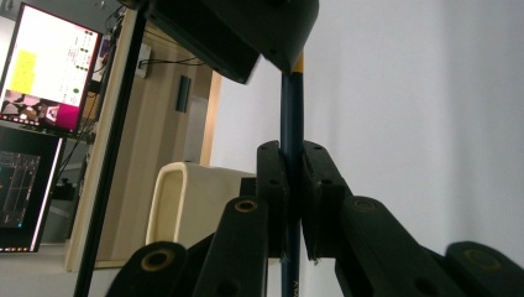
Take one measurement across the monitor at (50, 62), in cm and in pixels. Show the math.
True size ≈ 58.5 cm
Edge pixels: (33, 125), (62, 19)
Size in the image = √((62 - 33)² + (125 - 19)²) = 110 px
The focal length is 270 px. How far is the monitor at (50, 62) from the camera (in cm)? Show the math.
Distance = focal length × true size / size in the image = 270 × 58.5 / 110 = 143.6 cm
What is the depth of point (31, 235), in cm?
134.7
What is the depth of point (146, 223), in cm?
132.0
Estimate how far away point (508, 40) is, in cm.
14.3
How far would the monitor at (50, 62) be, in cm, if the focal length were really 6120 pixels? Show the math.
Distance = focal length × true size / size in the image = 6120 × 58.5 / 110 = 3254.7 cm
